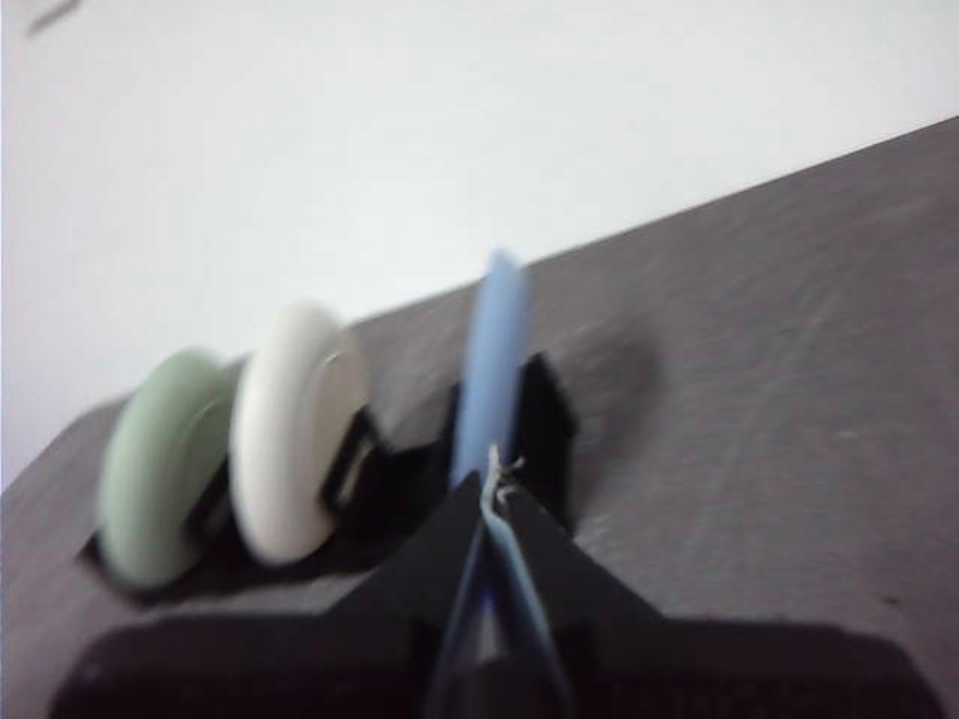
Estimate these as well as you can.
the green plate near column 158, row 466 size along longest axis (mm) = 184
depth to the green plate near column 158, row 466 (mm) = 489
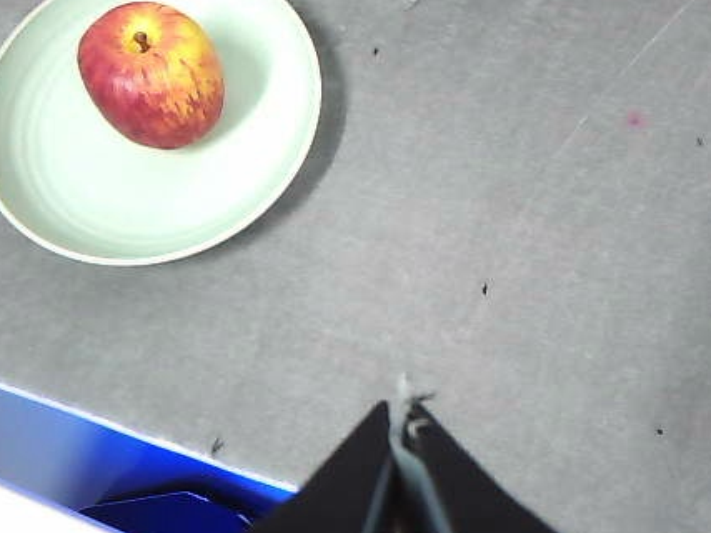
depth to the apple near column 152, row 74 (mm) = 381
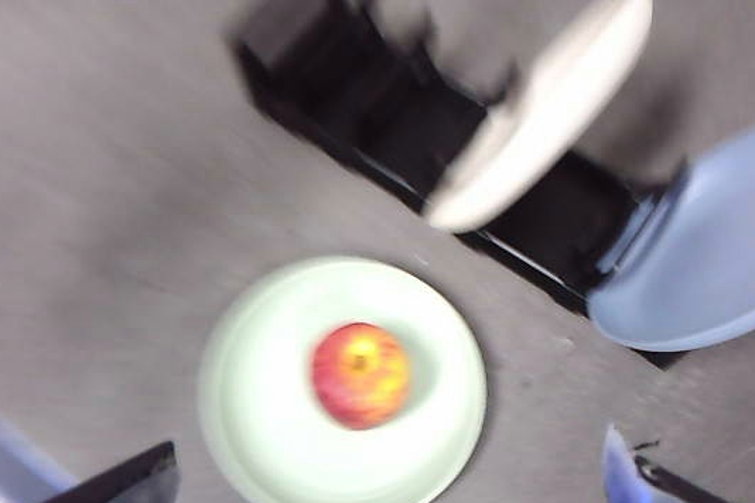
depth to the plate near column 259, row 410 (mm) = 469
